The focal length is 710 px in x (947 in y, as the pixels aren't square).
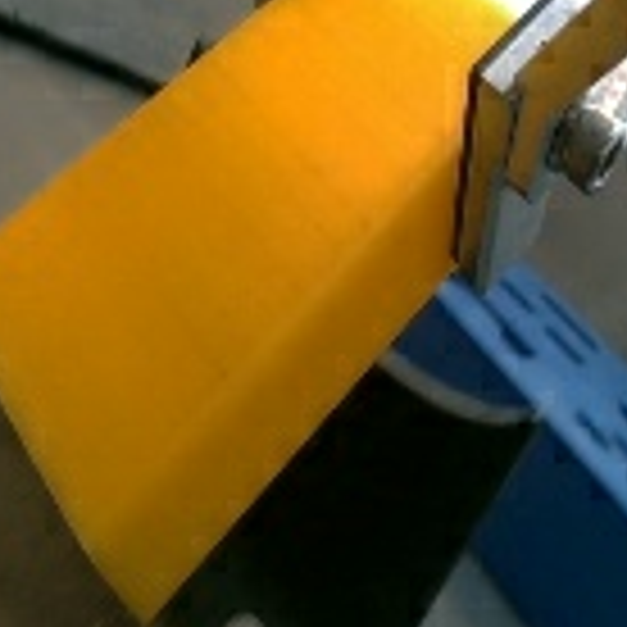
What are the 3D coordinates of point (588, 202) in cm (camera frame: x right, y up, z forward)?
(22.0, 6.7, 55.2)

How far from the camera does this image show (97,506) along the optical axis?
0.098 m

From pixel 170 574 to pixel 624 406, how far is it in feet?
0.991

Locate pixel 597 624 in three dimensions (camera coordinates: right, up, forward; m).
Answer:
(0.099, -0.081, 0.241)

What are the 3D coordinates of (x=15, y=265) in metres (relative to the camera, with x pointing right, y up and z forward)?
(-0.046, 0.006, 0.114)

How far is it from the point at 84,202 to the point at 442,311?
18.3 cm

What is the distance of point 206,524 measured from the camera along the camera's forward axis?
0.114m

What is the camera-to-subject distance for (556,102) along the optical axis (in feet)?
0.324

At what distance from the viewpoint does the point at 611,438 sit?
0.943 ft

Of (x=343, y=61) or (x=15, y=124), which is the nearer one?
(x=343, y=61)

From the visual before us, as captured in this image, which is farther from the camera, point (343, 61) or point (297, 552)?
point (297, 552)

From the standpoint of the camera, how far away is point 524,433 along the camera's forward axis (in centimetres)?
14.6

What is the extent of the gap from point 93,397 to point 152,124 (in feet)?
0.124

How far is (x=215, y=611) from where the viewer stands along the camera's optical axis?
160 mm

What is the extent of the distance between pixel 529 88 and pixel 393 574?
9.2 cm

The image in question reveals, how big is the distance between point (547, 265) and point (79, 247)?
0.501 m

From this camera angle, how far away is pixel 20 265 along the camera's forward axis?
0.114 m

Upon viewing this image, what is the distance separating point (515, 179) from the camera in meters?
0.110

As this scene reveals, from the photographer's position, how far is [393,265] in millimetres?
117

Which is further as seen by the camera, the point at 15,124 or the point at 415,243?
the point at 15,124

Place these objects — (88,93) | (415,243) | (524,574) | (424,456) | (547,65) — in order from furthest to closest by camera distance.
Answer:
1. (88,93)
2. (524,574)
3. (424,456)
4. (415,243)
5. (547,65)

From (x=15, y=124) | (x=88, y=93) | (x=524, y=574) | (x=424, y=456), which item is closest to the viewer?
(x=424, y=456)
